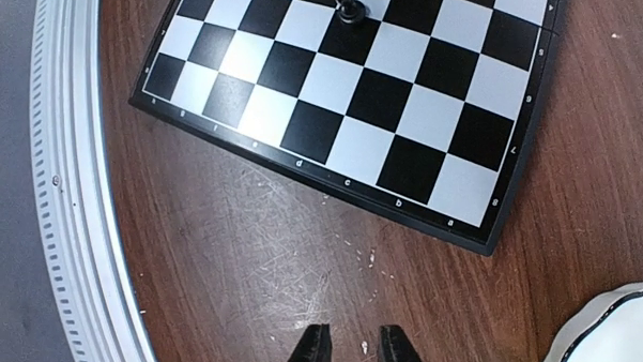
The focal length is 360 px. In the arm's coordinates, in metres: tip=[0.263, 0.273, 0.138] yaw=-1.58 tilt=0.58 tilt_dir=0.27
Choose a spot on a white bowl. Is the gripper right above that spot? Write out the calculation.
White bowl: at (621, 344)
Going straight down, the gripper lands at: (389, 266)
Gap right in the image ~ 0.160 m
Gap up in the image ~ -0.066 m
Image right, in the arm's axes = (cos(yaw), sin(yaw)) = (cos(-1.58), sin(-1.58)) = (-0.009, -1.000)
Image up, in the arm's axes = (-sin(yaw), cos(yaw)) = (1.000, -0.009)
Move = gap right * image right + gap up * image up = 0.160 * (-0.009, -1.000) + (-0.066) * (1.000, -0.009) = (-0.067, -0.159) m
Target = tip + move = (0.263, 0.273) + (-0.067, -0.159) = (0.196, 0.114) m
Length of the move = sqrt((-0.067)**2 + (-0.159)**2) = 0.173 m
Lined up (within 0.02 m)? 0.173 >= 0.02, so no
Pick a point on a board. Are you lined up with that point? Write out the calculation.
Board: at (412, 103)
Going straight down, the gripper lands at: (389, 266)
Gap right in the image ~ 0.017 m
Gap up in the image ~ 0.096 m
Image right, in the arm's axes = (cos(yaw), sin(yaw)) = (cos(-1.58), sin(-1.58)) = (-0.009, -1.000)
Image up, in the arm's axes = (-sin(yaw), cos(yaw)) = (1.000, -0.009)
Move = gap right * image right + gap up * image up = 0.017 * (-0.009, -1.000) + 0.096 * (1.000, -0.009) = (0.096, -0.018) m
Target = tip + move = (0.263, 0.273) + (0.096, -0.018) = (0.359, 0.255) m
Length of the move = sqrt(0.096**2 + (-0.018)**2) = 0.098 m
Lined up (within 0.02 m)? 0.098 >= 0.02, so no
